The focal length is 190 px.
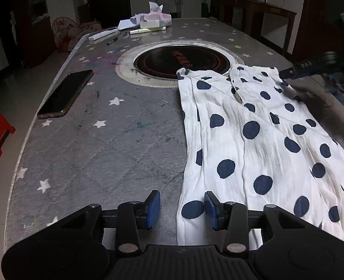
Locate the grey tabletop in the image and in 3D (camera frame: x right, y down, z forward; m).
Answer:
(106, 144), at (-0.089, 0.005, 0.244)

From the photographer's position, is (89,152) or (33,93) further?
(33,93)

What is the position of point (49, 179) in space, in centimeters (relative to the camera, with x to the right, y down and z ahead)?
(-16.6, 5.0, 20.6)

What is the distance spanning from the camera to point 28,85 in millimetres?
2042

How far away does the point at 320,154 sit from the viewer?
185 mm

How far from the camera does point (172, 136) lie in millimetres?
247

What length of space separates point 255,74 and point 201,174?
0.278 m

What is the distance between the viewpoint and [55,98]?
328 mm

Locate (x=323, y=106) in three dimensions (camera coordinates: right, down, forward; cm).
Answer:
(32.9, -7.9, 29.9)

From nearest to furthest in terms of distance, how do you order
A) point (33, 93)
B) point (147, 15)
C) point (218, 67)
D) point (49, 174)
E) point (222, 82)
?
1. point (49, 174)
2. point (222, 82)
3. point (218, 67)
4. point (147, 15)
5. point (33, 93)

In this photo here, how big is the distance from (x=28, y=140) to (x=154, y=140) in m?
0.241

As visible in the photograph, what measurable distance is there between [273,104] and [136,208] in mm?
285

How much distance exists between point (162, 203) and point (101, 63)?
0.421 metres

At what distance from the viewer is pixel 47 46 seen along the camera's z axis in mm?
2745

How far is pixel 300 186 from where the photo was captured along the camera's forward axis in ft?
0.472

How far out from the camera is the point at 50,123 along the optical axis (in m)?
0.288

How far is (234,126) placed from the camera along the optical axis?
0.213m

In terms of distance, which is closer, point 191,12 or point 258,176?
point 258,176
